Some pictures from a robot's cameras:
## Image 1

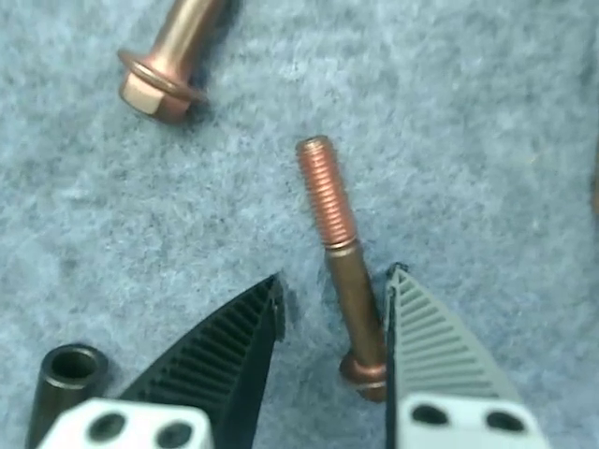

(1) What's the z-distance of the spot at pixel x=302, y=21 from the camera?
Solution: 9.9 centimeters
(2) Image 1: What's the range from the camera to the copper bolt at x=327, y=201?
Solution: 10.7 centimeters
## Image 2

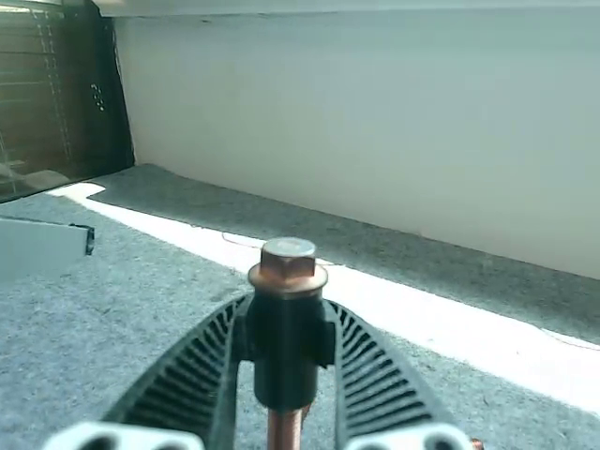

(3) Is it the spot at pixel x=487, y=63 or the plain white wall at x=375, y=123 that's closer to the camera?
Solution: the spot at pixel x=487, y=63
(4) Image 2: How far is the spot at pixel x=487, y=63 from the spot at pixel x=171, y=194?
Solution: 46.2 centimeters
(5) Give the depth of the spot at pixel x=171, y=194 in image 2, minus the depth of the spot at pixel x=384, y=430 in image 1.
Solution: 50.6 centimeters
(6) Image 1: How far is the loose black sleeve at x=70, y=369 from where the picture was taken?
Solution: 12.5 centimeters
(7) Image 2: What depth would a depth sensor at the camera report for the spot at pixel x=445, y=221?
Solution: 48.7 centimeters
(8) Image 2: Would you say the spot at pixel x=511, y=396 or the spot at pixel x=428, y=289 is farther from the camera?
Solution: the spot at pixel x=428, y=289
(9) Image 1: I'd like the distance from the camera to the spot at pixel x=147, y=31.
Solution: 10.0 centimeters
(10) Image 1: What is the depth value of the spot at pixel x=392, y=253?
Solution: 11.7 centimeters
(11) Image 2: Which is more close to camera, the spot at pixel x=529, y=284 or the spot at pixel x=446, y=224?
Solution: the spot at pixel x=529, y=284
